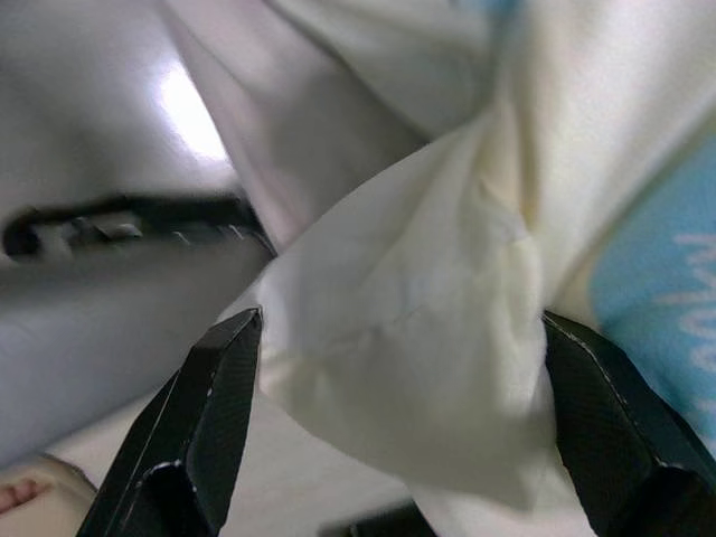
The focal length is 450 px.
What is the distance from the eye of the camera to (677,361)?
76 mm

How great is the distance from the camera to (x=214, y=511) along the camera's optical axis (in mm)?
76

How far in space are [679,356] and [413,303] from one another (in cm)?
4.6

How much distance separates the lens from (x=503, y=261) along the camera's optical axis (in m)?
0.09

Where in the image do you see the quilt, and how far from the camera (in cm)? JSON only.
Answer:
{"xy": [425, 336], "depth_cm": 9.2}

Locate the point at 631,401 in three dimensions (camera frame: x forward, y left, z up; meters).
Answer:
(0.074, -0.045, -0.022)

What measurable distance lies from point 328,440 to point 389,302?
41 millimetres

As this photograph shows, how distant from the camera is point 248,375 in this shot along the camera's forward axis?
10.3cm

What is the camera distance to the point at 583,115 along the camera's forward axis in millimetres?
77

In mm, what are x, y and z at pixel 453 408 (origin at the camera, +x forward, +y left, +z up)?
(92, -20, -29)

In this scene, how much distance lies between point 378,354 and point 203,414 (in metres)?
0.04

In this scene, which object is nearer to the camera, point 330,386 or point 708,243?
point 708,243

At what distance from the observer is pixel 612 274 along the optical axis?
8.6cm

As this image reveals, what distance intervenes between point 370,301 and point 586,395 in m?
0.05

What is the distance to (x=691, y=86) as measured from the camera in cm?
7.6

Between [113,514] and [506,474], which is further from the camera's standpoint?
[506,474]

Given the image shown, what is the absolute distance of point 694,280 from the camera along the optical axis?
78 millimetres
